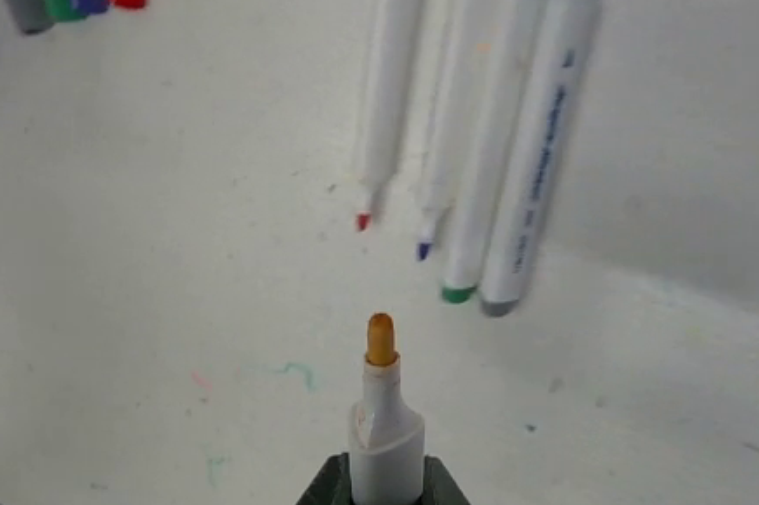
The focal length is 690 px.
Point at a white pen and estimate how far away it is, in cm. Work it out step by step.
Position in the image: (575, 0)
Opposite edges: (521, 106), (572, 119)
Span in the image = √((572 - 521)² + (119 - 106)²) = 53 px
True span ≈ 1.4 cm
Depth = focal length × true span / span in the image = 690 × 1.4 / 53 = 18.2 cm
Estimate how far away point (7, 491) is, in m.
0.466
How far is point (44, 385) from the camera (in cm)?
38.4
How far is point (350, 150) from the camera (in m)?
0.226
